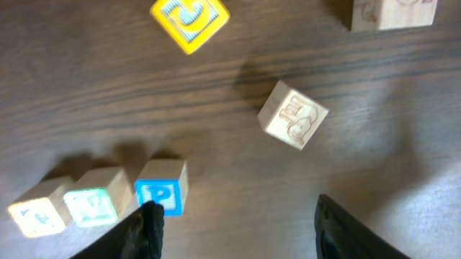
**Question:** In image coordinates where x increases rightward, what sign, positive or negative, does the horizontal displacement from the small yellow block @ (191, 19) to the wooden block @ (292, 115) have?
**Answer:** positive

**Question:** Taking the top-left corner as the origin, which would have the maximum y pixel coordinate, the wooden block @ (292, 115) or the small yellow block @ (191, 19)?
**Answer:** the wooden block

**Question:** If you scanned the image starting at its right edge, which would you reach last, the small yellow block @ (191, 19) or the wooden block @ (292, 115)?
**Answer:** the small yellow block

